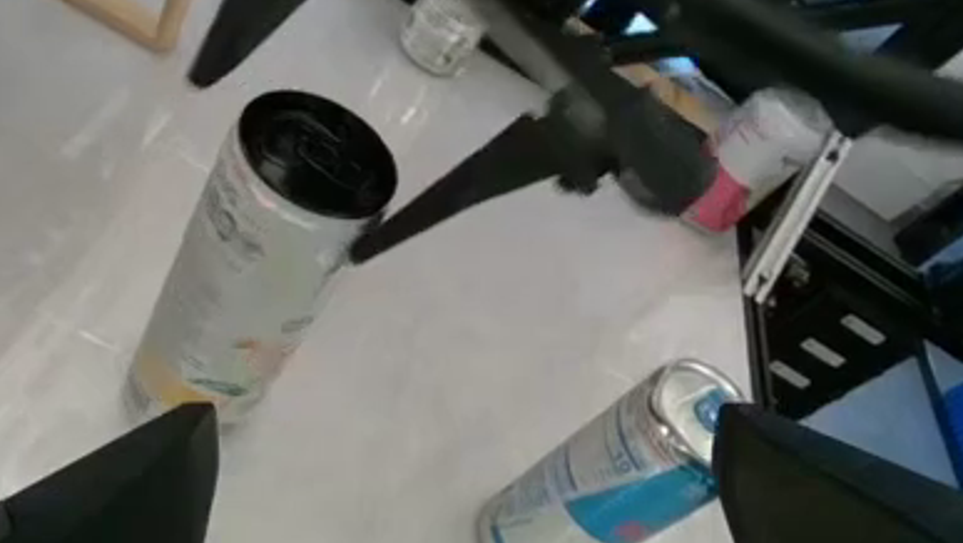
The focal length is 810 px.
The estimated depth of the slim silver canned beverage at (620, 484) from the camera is 31.7 cm.
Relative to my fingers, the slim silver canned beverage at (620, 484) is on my right.
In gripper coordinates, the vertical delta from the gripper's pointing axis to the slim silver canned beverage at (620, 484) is 12.3 cm down.
